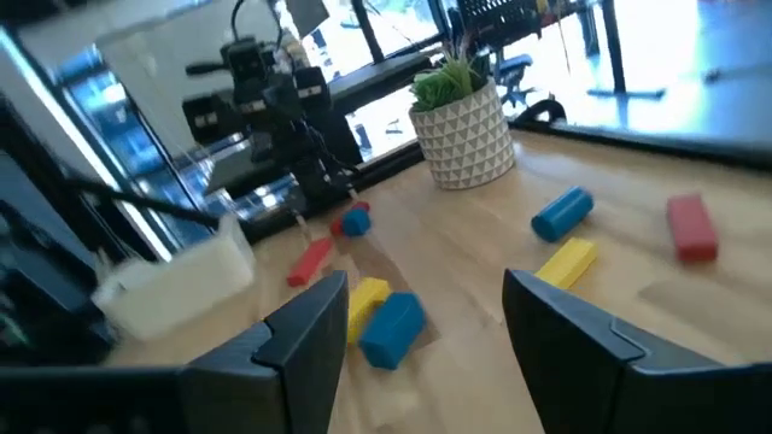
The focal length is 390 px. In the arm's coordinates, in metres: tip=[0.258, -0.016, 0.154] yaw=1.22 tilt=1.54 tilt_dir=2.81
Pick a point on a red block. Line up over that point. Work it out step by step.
Red block: at (692, 230)
Spot straight below the gripper: below the picture
Error right in the picture ≈ 0.178 m
Error up in the picture ≈ 0.184 m
Picture right, in the arm's axes = (cos(yaw), sin(yaw)) = (cos(1.22), sin(1.22)) = (0.344, 0.939)
Picture up, in the arm's axes = (-sin(yaw), cos(yaw)) = (-0.939, 0.344)
Move = error right * picture right + error up * picture up = 0.178 * (0.344, 0.939) + 0.184 * (-0.939, 0.344) = (-0.112, 0.230) m
Target = tip + move = (0.258, -0.016) + (-0.112, 0.230) = (0.146, 0.214) m
Distance to move = sqrt((-0.112)^2 + 0.230^2) = 0.256 m
Lined up before the move (within 0.02 m)? 0.256 >= 0.02, so no
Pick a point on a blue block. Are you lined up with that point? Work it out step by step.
Blue block: at (398, 323)
Spot straight below the gripper: below the picture
Error right in the picture ≈ -0.067 m
Error up in the picture ≈ 0.175 m
Picture right, in the arm's axes = (cos(yaw), sin(yaw)) = (cos(1.22), sin(1.22)) = (0.344, 0.939)
Picture up, in the arm's axes = (-sin(yaw), cos(yaw)) = (-0.939, 0.344)
Move = error right * picture right + error up * picture up = -0.067 * (0.344, 0.939) + 0.175 * (-0.939, 0.344) = (-0.187, -0.003) m
Target = tip + move = (0.258, -0.016) + (-0.187, -0.003) = (0.071, -0.019) m
Distance to move = sqrt((-0.187)^2 + (-0.003)^2) = 0.187 m
Lined up (within 0.02 m)? 0.187 >= 0.02, so no
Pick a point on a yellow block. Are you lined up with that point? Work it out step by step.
Yellow block: at (567, 265)
Spot straight below the gripper: below the picture
Error right in the picture ≈ 0.081 m
Error up in the picture ≈ 0.192 m
Picture right, in the arm's axes = (cos(yaw), sin(yaw)) = (cos(1.22), sin(1.22)) = (0.344, 0.939)
Picture up, in the arm's axes = (-sin(yaw), cos(yaw)) = (-0.939, 0.344)
Move = error right * picture right + error up * picture up = 0.081 * (0.344, 0.939) + 0.192 * (-0.939, 0.344) = (-0.152, 0.142) m
Target = tip + move = (0.258, -0.016) + (-0.152, 0.142) = (0.106, 0.126) m
Distance to move = sqrt((-0.152)^2 + 0.142^2) = 0.208 m
Lined up (within 0.02 m)? 0.208 >= 0.02, so no
